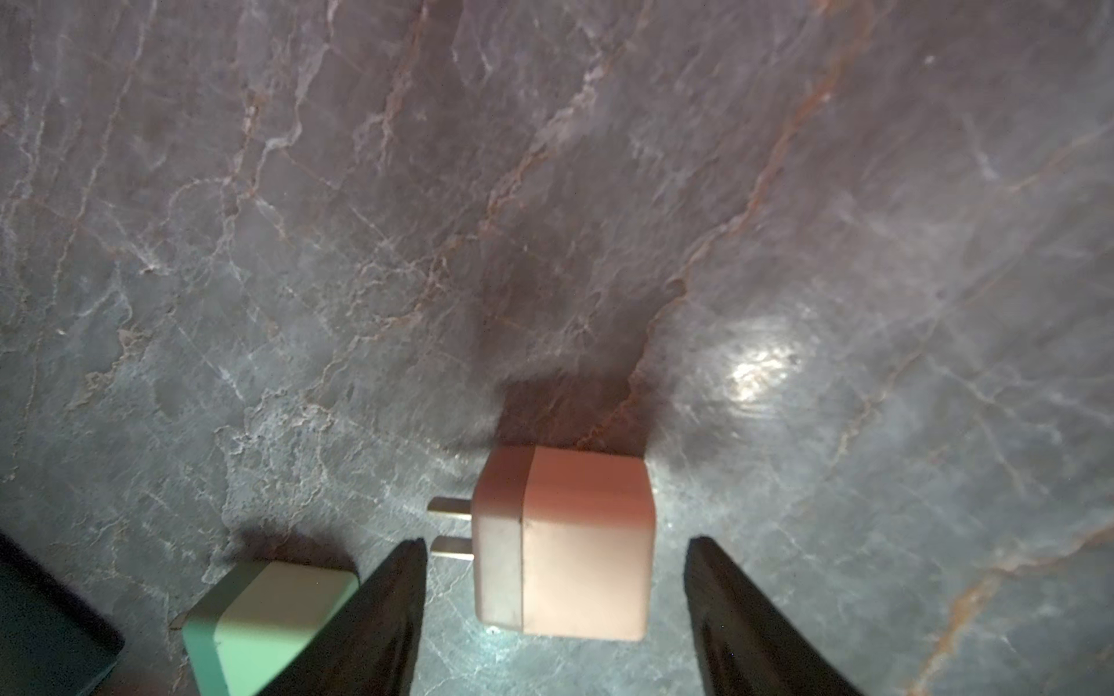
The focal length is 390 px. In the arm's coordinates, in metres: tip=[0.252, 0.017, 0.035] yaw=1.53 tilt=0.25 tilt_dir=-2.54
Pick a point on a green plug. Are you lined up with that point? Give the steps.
Green plug: pixel (265, 620)
Spot straight below the gripper: (553, 560)
Offset right in the picture ≈ -0.091 m
Offset up in the picture ≈ -0.037 m
Picture right, in the arm's axes = (cos(yaw), sin(yaw)) = (cos(1.53), sin(1.53)) = (0.041, 0.999)
Picture up, in the arm's axes = (-sin(yaw), cos(yaw)) = (-0.999, 0.041)
Move = offset right × picture right + offset up × picture up = -0.091 × (0.041, 0.999) + (-0.037) × (-0.999, 0.041) = (0.033, -0.092) m
Goal = tip + move = (0.252, 0.017) + (0.033, -0.092) = (0.285, -0.075) m
Length of the move = √(0.033² + (-0.092)²) = 0.098 m
Lined up (within 0.02 m)? 0.098 ≥ 0.02, so no
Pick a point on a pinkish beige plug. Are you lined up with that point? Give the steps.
Pinkish beige plug: pixel (584, 531)
Spot straight below the gripper: (553, 560)
Offset right in the picture ≈ 0.008 m
Offset up in the picture ≈ 0.008 m
Picture right, in the arm's axes = (cos(yaw), sin(yaw)) = (cos(1.53), sin(1.53)) = (0.041, 0.999)
Picture up, in the arm's axes = (-sin(yaw), cos(yaw)) = (-0.999, 0.041)
Move = offset right × picture right + offset up × picture up = 0.008 × (0.041, 0.999) + 0.008 × (-0.999, 0.041) = (-0.008, 0.008) m
Goal = tip + move = (0.252, 0.017) + (-0.008, 0.008) = (0.244, 0.025) m
Length of the move = √((-0.008)² + 0.008²) = 0.011 m
Lined up (within 0.02 m)? 0.011 < 0.02, so yes
